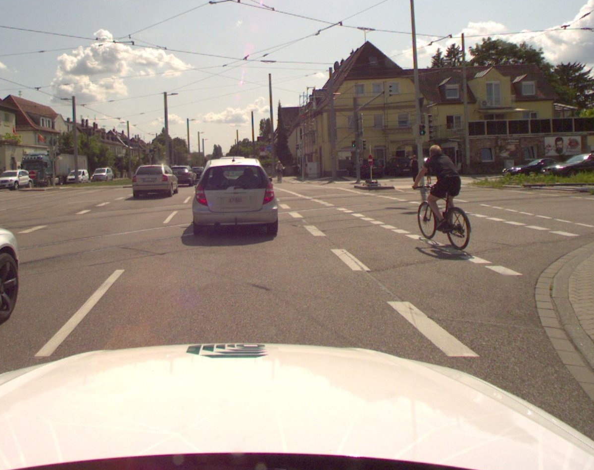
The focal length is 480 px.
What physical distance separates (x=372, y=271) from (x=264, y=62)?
13412mm

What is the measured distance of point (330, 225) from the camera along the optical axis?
11387 mm

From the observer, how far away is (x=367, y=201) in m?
17.4

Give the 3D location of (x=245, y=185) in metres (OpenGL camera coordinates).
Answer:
(-1.07, 0.98, -9.47)

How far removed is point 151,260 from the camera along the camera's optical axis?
288 inches

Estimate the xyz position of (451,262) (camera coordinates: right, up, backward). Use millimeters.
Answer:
(2167, -342, -7645)

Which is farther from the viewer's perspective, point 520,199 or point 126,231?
point 520,199

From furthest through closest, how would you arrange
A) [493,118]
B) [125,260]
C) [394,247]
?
[493,118]
[394,247]
[125,260]

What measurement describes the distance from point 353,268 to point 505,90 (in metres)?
44.8

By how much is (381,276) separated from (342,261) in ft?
3.07

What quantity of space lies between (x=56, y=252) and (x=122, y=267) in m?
1.89

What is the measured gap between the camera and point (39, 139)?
60.1 meters

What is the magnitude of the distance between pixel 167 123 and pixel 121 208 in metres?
31.2

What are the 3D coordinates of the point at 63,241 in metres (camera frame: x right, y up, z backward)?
(-4.70, -0.16, -9.11)

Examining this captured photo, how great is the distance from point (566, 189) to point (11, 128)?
6374cm

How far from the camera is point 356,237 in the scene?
32.4 feet

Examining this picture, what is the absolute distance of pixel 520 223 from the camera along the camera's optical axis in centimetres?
1180

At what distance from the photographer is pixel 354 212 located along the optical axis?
45.3 ft

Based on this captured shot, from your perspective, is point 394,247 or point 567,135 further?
point 567,135

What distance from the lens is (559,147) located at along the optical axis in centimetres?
4218

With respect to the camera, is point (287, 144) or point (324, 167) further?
point (287, 144)

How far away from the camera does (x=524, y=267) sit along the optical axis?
7.38 metres

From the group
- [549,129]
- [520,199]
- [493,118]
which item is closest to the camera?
[520,199]
